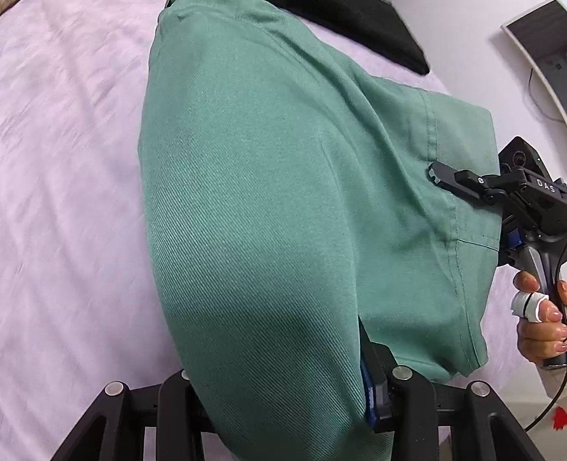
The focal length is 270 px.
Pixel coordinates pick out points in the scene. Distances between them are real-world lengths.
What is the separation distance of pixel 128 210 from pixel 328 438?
0.21 meters

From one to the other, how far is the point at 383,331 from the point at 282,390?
0.11 meters

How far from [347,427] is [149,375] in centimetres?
15.6

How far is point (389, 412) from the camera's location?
5.8cm

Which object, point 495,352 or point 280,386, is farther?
point 495,352

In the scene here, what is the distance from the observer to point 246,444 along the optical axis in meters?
0.06

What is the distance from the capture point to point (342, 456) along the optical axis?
61 millimetres

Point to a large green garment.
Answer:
(277, 199)

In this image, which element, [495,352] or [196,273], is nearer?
[196,273]

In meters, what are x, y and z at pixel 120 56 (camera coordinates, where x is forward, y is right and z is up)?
(0.213, -0.186, 0.202)

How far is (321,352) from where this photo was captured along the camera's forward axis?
0.212 feet

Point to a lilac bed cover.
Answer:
(35, 174)

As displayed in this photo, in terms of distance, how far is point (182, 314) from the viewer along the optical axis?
0.06 meters

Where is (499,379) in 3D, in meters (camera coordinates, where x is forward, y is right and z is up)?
(0.336, 0.428, -0.286)

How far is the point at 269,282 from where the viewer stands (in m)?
0.06

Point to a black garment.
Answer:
[338, 14]

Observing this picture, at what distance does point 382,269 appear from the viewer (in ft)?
0.51

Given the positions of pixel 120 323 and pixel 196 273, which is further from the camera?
pixel 120 323

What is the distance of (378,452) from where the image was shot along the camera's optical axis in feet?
0.20

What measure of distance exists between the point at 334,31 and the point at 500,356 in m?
0.70
